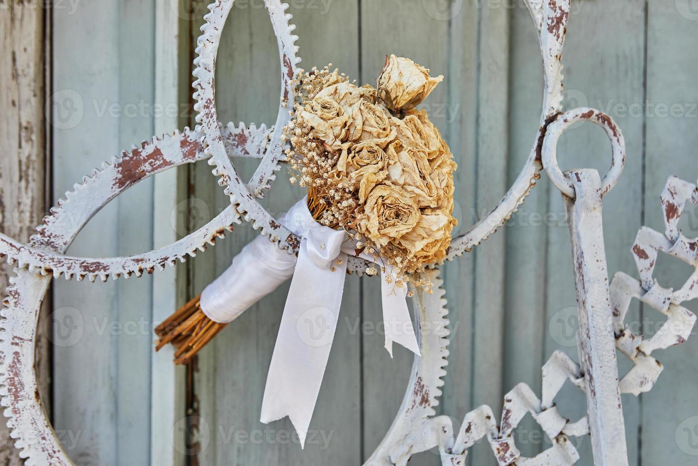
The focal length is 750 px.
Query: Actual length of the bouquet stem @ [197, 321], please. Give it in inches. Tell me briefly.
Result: 9.9 inches or so.
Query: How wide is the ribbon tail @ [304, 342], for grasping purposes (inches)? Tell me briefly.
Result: Somewhere near 2.1 inches.
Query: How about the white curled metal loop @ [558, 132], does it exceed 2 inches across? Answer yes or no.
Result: yes
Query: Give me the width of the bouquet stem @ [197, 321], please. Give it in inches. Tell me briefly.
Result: It measures about 1.9 inches.
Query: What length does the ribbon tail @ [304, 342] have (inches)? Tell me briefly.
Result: 7.9 inches.
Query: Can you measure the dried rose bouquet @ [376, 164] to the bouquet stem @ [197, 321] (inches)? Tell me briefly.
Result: Just about 11.9 inches.
